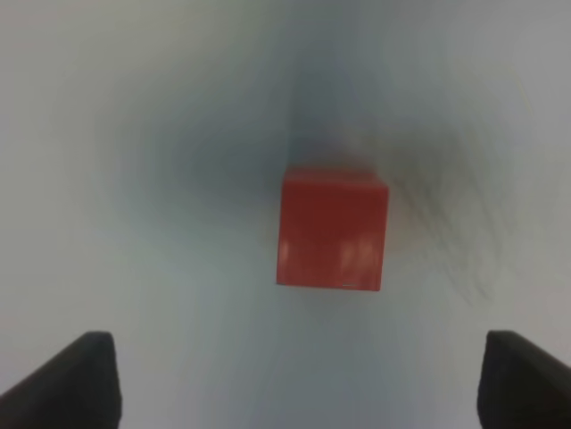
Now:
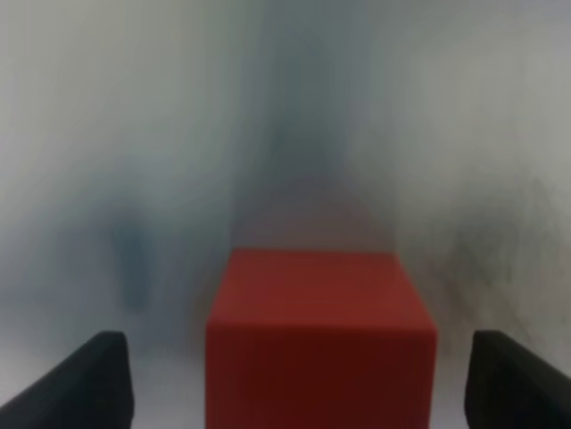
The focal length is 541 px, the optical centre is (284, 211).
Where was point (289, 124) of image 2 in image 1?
[329, 96]
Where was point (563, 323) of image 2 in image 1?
[488, 222]
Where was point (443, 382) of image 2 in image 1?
[415, 258]
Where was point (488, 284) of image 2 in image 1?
[443, 196]
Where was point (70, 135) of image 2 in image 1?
[202, 98]
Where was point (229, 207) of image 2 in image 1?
[291, 144]
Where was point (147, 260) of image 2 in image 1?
[240, 175]
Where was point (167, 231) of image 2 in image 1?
[253, 158]
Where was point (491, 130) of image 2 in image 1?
[445, 103]
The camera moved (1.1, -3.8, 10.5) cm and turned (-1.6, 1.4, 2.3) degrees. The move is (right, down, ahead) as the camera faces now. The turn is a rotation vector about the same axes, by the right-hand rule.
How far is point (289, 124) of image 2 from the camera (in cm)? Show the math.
Match in image 1: (329, 96)
Lens distortion: small
Without the rotation = (329, 96) rotated by (1.6, -1.4, -2.3) degrees = (311, 79)
Disparity in y = 79 - 124 = -45 px
Pixels from centre = 79 - 211 = -132 px
Depth = (focal length * move down - pixels from centre * move ahead) / disparity = (541 * (-3.8) - (-132) * 10.5) / (-45) = (-2055.8 - (-1386)) / (-45) = -669.8 / (-45) = 14.9 cm
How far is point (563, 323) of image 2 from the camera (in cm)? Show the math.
Match in image 1: (488, 222)
Lens distortion: small
Without the rotation = (488, 222) rotated by (1.6, -1.4, -2.3) degrees = (473, 199)
Disparity in y = 199 - 323 = -124 px
Pixels from centre = 199 - 211 = -12 px
Depth = (focal length * move down - pixels from centre * move ahead) / disparity = (541 * (-3.8) - (-12) * 10.5) / (-124) = (-2055.8 - (-126)) / (-124) = -1929.8 / (-124) = 15.6 cm
